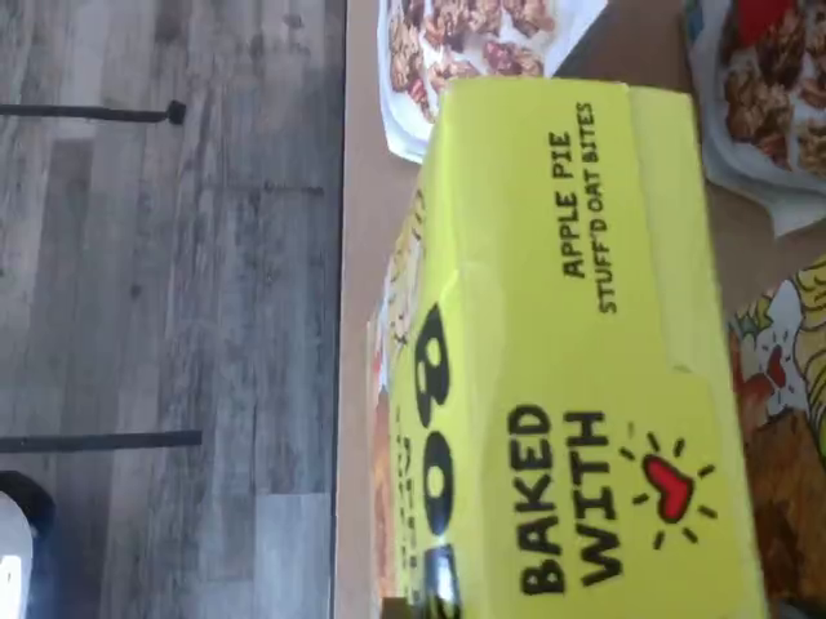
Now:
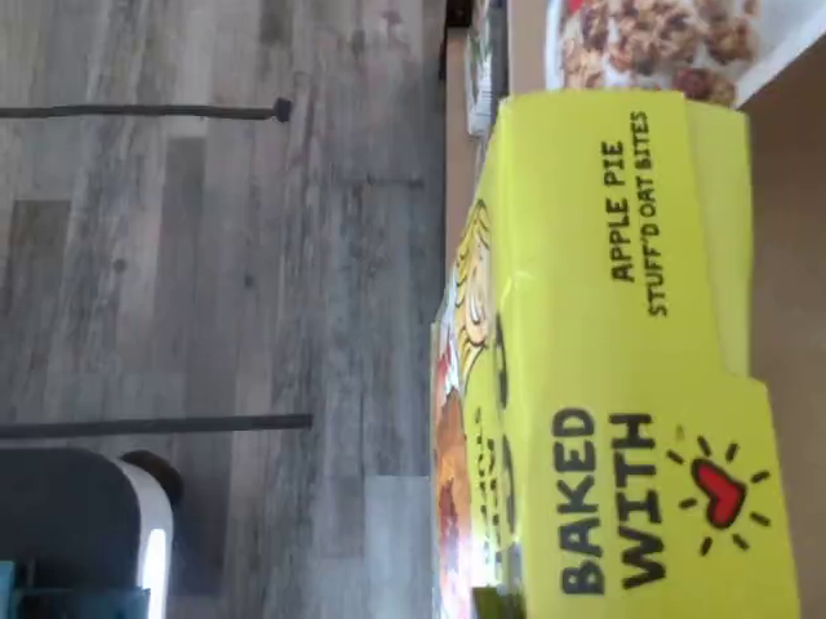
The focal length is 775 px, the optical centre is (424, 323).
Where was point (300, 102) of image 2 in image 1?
[195, 106]
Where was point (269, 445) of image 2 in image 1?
[153, 464]
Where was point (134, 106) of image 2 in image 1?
[18, 106]
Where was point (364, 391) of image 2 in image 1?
[258, 405]
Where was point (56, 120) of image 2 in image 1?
out of view
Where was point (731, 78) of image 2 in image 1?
[537, 53]
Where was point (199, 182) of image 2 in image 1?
[84, 186]
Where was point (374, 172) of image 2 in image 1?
[273, 178]
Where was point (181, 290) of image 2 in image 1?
[61, 300]
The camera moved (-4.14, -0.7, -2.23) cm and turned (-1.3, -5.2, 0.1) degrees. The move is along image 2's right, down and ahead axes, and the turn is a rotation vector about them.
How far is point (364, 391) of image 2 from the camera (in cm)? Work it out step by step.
Match in image 1: (258, 405)
Lens distortion: small
Without the rotation = (258, 405) rotated by (1.3, 5.2, -0.1) degrees = (331, 386)
Parallax in x = 331 − 364 = -33 px
Pixels from centre = 331 − 424 = -93 px
Depth = (focal length × move right − pixels from centre × move ahead) / parallax = (775 × (-4.14) − (-93) × (-2.23)) / (-33) = (-3208.5 − 207.39) / (-33) = -3415.89 / (-33) = 103.5 cm
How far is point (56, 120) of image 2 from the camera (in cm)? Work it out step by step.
Match in image 1: out of view, so can't triangulate
Depth by eye ≈ 114.4 cm
